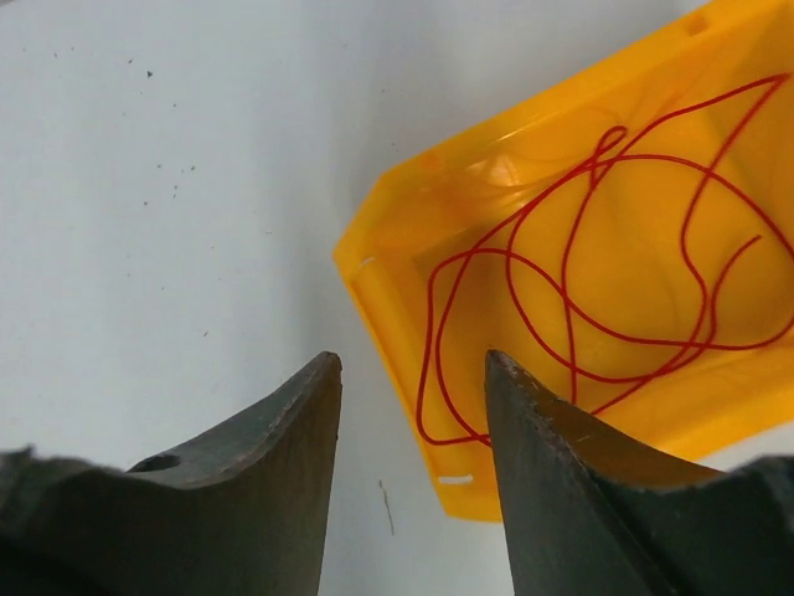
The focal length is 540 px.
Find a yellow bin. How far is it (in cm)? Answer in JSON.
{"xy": [390, 289], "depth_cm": 21.2}
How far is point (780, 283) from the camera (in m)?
0.22
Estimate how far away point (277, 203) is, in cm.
26.8
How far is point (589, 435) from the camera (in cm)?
8.8
